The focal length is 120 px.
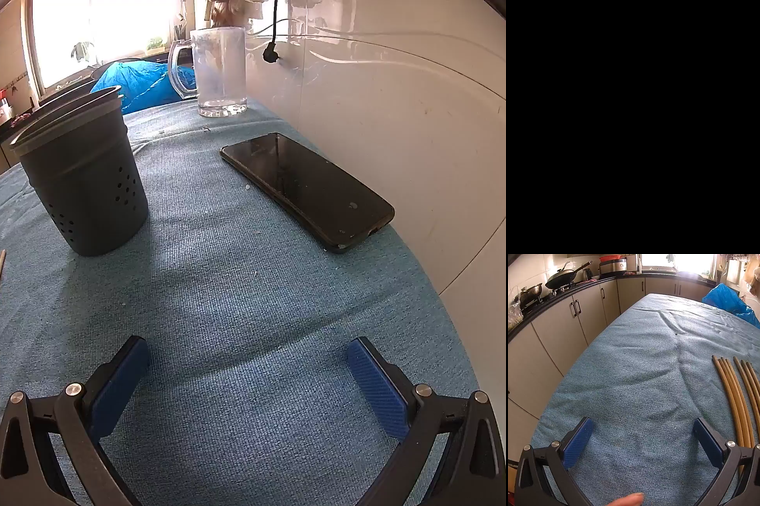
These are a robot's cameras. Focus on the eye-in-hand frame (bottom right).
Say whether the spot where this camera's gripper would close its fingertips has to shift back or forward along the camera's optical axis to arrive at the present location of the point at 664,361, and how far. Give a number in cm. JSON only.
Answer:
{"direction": "forward", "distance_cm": 2.9}

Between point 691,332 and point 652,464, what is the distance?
0.227 m

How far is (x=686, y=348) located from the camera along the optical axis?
0.565ft

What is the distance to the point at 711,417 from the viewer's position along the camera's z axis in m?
0.105

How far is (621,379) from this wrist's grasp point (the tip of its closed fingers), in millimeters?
48

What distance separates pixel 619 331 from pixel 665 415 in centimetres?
17.0

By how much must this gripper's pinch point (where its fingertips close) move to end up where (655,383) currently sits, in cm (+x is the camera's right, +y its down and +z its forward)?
(1.4, -3.5, 0.8)

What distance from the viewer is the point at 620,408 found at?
120 millimetres

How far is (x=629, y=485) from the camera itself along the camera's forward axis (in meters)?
0.073

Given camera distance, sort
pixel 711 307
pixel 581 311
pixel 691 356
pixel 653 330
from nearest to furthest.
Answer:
pixel 691 356 → pixel 653 330 → pixel 711 307 → pixel 581 311

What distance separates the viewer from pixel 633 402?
0.405ft

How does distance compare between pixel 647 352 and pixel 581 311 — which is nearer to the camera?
pixel 647 352

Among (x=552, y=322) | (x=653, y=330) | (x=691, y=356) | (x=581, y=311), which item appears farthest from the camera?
(x=581, y=311)

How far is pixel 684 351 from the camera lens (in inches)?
6.61

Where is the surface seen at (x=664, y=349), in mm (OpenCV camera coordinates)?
(46, -47, 173)

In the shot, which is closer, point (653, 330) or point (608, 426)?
point (608, 426)

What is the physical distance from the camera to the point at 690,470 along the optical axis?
76 mm

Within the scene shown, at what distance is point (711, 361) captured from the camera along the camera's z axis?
0.512ft

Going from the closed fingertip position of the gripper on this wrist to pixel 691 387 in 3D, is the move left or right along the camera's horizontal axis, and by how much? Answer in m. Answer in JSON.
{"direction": "right", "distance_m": 0.058}

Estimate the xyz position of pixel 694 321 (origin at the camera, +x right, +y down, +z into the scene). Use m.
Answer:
(0.144, -0.145, 0.238)

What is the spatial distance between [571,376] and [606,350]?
6.5 centimetres

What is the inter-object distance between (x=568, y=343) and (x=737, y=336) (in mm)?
994

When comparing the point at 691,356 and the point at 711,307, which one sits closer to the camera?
the point at 691,356

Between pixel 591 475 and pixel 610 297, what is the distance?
4.824 feet

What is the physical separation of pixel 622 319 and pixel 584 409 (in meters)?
0.208

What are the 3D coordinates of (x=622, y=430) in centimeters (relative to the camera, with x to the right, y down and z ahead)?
(-1.2, 4.8, 10.6)

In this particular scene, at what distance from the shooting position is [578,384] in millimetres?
141
